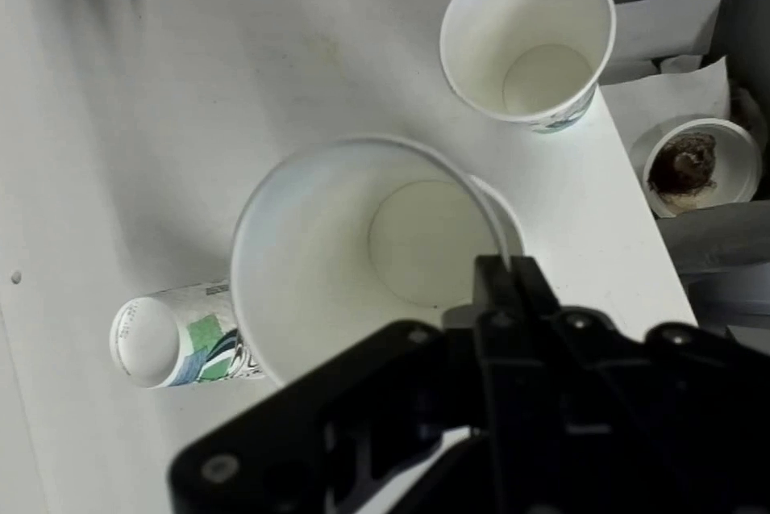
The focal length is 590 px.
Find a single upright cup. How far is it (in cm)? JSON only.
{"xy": [529, 22], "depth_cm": 36.7}
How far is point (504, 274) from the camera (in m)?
0.15
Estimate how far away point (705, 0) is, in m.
0.75
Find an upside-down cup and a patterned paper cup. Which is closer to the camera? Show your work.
Upside-down cup: at (197, 341), depth: about 38.2 cm
Patterned paper cup: at (312, 248), depth: about 23.3 cm
Compare the depths: 23.3 < 38.2
Closer: patterned paper cup
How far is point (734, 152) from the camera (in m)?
0.82
